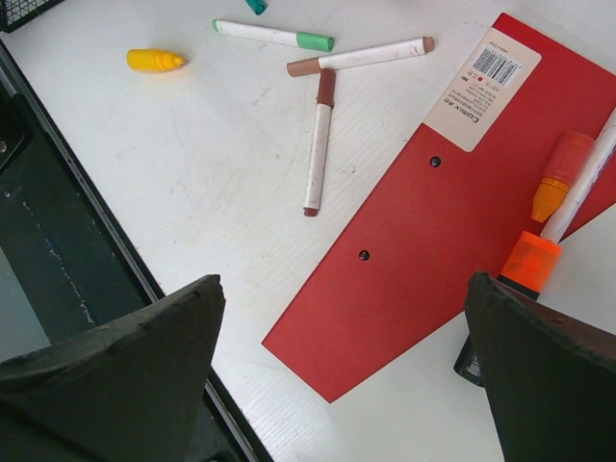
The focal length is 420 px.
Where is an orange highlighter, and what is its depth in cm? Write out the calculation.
Pixel: (575, 144)
Edge pixels: (536, 219), (581, 133)
Size in the image = √((581 - 536)² + (219 - 133)²) = 97 px
Physical size ≈ 5.9 cm
Distance = focal length · physical size / size in the image = 420 · 5.9 / 97 = 25.5 cm
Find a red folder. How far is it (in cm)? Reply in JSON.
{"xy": [441, 218], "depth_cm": 29.6}
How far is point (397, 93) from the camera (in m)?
0.328
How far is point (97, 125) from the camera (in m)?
0.437
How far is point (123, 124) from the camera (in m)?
0.425
